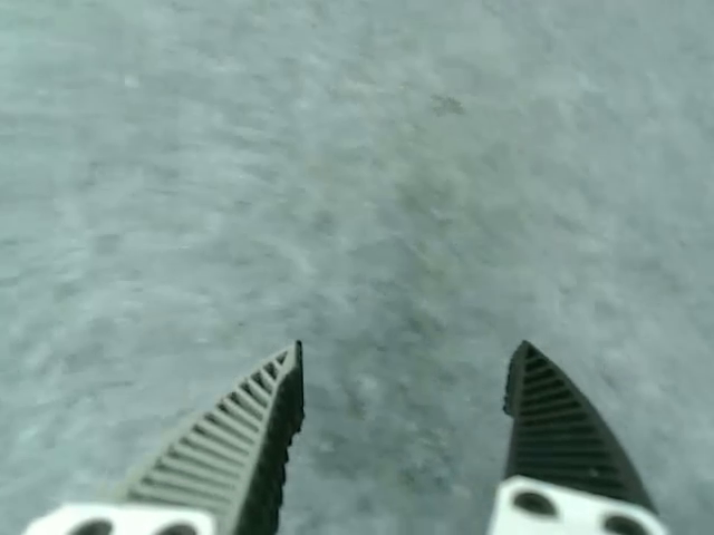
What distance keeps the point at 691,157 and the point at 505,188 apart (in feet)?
0.263

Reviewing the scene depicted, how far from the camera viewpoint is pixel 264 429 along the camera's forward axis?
0.303 ft

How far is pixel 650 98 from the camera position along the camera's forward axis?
0.210 meters

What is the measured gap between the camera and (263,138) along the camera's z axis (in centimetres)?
18.6

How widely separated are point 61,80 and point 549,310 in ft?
0.635

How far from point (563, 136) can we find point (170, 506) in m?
0.187

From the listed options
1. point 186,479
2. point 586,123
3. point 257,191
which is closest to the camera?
point 186,479

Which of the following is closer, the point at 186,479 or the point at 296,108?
the point at 186,479

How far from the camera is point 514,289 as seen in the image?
17.6cm

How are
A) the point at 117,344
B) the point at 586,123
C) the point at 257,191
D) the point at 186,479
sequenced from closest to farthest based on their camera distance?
the point at 186,479 → the point at 117,344 → the point at 257,191 → the point at 586,123

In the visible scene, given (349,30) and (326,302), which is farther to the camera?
(349,30)

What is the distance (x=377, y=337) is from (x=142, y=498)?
0.319 ft

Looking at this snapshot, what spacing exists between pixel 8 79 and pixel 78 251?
0.075 meters

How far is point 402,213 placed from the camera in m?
0.181

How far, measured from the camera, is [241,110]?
189 millimetres

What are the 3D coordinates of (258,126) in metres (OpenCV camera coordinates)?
(-0.036, -0.053, 0.187)

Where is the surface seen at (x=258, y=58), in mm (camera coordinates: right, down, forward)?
(-38, -82, 197)

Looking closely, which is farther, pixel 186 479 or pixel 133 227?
pixel 133 227

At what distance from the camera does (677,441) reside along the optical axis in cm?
16.4

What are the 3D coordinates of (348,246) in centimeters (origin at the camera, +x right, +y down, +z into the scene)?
(-0.2, -0.8, 17.5)

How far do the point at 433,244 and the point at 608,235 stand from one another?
0.066 metres

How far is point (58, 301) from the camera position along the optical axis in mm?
159

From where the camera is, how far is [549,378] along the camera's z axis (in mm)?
102
